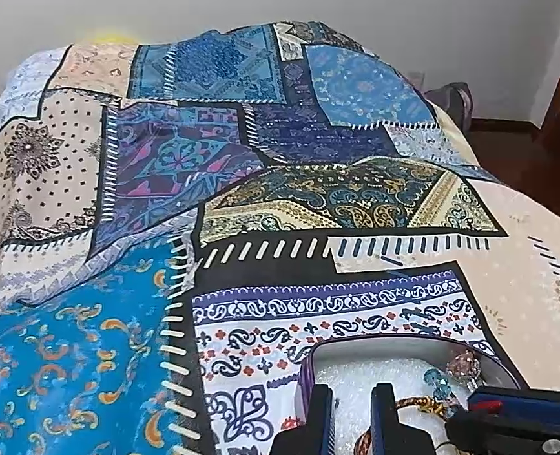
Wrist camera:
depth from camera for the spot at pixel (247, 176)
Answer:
35.1 centimetres
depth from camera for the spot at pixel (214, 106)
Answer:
57.3 centimetres
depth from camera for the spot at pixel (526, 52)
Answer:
158.8 centimetres
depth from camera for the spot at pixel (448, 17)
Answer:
141.9 centimetres
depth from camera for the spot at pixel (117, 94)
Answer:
56.0 centimetres
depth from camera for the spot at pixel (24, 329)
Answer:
20.6 centimetres
